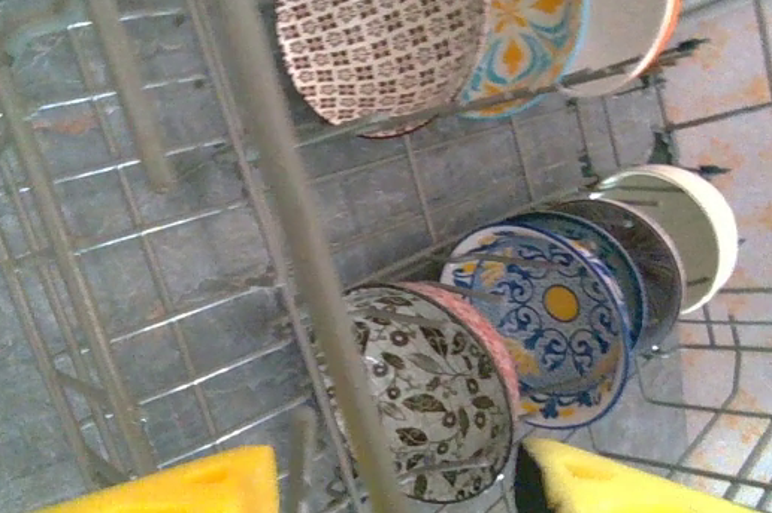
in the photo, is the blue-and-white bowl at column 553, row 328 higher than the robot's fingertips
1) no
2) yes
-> 2) yes
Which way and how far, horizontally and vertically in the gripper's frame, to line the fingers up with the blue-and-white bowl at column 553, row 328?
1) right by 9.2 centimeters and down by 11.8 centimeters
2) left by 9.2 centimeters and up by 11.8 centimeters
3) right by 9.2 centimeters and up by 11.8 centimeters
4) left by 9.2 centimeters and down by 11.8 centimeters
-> 1) right by 9.2 centimeters and down by 11.8 centimeters
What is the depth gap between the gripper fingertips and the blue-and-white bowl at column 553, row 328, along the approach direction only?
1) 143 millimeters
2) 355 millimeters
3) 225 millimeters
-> 3) 225 millimeters
